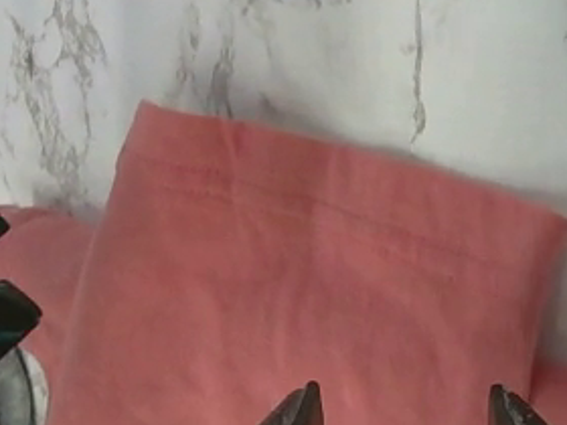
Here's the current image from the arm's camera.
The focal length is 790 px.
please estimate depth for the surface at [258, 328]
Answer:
The surface at [258, 328] has a depth from the camera of 214 mm.
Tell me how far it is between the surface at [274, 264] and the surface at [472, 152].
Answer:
The surface at [274, 264] and the surface at [472, 152] are 63 mm apart.
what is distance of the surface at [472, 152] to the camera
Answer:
In this image, the depth of the surface at [472, 152] is roughly 174 mm.
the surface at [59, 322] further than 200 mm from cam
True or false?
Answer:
true
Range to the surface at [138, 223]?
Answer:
From where the picture was taken, the surface at [138, 223] is about 226 mm away.
